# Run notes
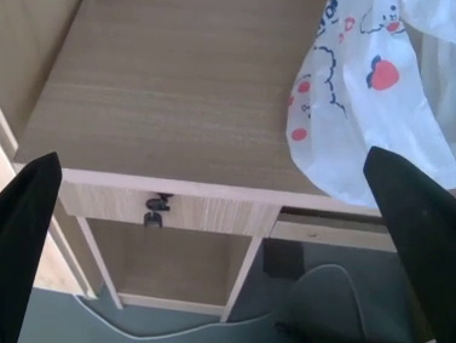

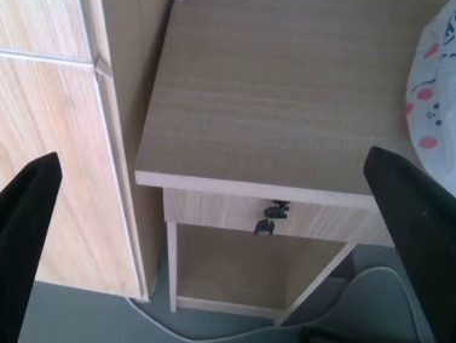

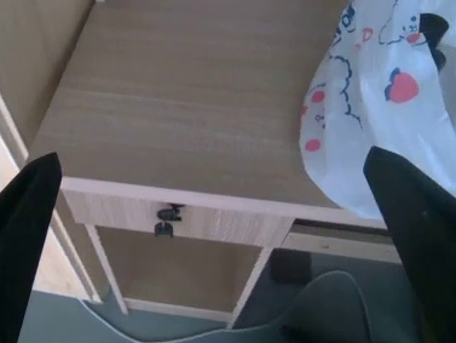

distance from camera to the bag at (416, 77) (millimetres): 370
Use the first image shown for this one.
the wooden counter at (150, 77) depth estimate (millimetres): 532
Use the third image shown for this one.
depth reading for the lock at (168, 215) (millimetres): 474
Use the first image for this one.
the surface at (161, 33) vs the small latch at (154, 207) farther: surface at (161, 33)
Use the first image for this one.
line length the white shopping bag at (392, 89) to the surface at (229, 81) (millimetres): 223
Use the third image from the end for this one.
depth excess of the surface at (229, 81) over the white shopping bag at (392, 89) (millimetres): 165
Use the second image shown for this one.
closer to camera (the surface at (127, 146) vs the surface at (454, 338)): surface at (454, 338)
